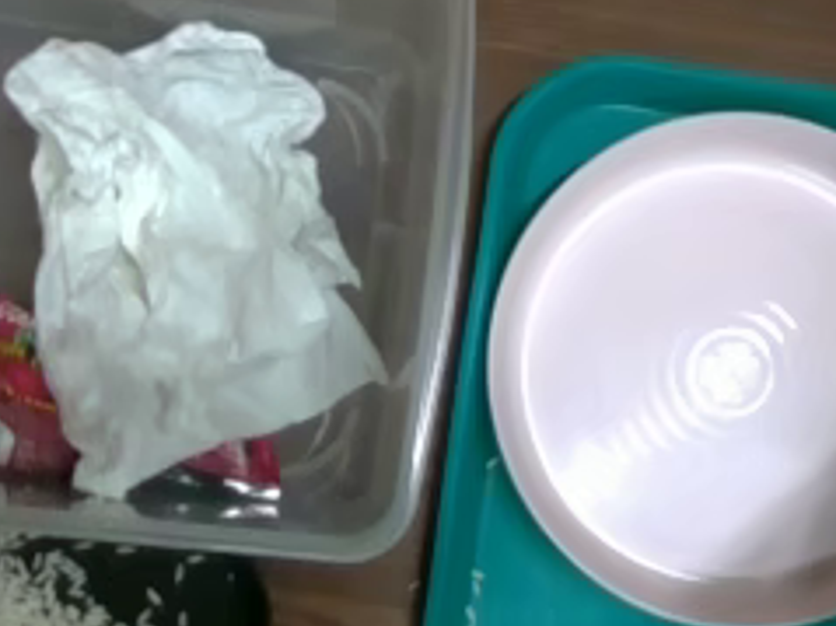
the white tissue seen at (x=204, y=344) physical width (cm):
10
